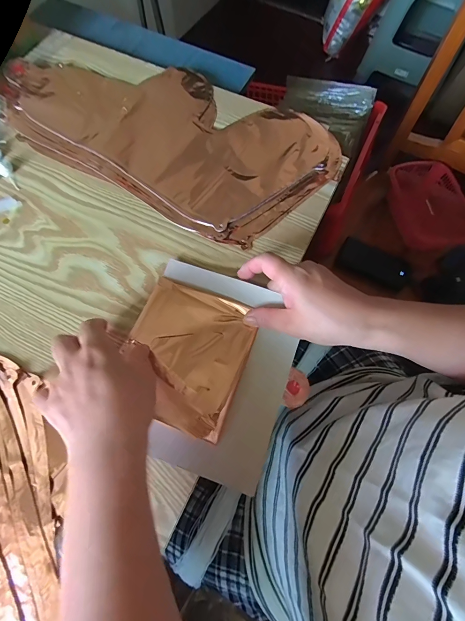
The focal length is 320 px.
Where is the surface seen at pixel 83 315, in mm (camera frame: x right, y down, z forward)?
(-162, 6, 347)

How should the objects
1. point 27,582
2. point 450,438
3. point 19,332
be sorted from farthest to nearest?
point 19,332 → point 27,582 → point 450,438

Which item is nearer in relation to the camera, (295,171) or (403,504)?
(403,504)

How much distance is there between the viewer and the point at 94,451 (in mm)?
215

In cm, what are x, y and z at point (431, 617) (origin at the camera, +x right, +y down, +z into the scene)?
(10.4, 16.0, 17.0)

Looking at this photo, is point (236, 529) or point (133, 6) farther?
point (133, 6)

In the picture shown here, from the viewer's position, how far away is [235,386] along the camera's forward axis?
12.55 inches

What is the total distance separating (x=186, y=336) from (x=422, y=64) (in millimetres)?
1785

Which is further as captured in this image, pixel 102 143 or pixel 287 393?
pixel 102 143

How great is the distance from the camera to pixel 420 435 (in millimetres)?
252

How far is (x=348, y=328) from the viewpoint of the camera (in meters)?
0.279

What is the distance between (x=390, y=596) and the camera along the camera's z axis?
189mm

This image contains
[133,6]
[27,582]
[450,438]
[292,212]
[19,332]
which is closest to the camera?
[450,438]

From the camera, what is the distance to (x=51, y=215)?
1.286 feet

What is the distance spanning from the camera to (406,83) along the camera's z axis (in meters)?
1.508

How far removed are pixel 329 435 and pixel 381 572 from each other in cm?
14.3

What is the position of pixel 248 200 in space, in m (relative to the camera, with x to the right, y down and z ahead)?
(0.020, -0.134, 0.389)

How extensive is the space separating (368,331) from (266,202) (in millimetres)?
203

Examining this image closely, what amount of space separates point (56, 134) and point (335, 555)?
56.3 cm

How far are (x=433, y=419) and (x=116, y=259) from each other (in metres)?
0.349

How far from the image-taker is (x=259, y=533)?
1.312 ft

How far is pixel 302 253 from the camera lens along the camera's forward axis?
370 mm

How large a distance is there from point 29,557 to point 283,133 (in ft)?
1.746
